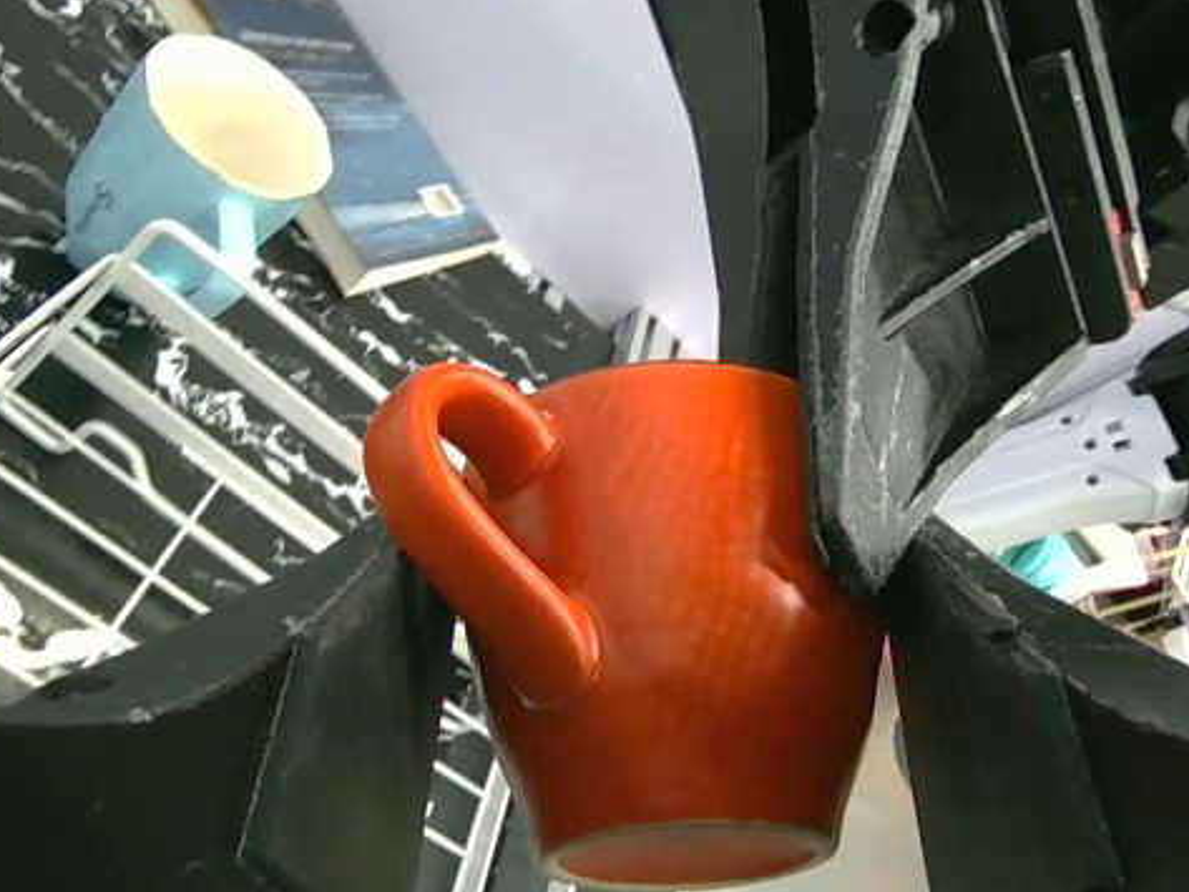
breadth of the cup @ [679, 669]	4.2cm.
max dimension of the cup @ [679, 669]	6.7cm.
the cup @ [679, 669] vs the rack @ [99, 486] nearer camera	The cup.
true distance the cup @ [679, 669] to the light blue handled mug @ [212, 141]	37.7cm.
